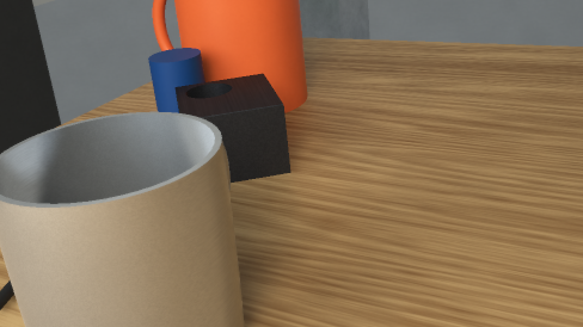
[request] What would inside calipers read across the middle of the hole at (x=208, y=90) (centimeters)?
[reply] 3.0 cm
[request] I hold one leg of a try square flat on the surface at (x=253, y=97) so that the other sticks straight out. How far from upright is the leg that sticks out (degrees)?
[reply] 0 degrees
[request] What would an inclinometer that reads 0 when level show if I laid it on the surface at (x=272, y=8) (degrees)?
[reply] 90 degrees
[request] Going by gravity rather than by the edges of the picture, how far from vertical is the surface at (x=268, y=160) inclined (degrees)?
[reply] 0 degrees
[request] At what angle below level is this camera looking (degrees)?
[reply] 23 degrees
